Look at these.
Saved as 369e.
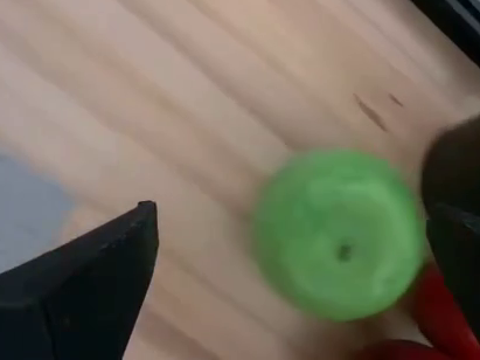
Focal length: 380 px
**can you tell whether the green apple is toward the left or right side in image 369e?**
right

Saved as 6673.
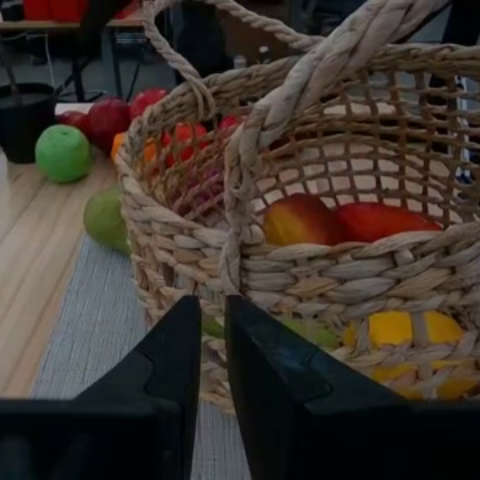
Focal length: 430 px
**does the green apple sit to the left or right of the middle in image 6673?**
left

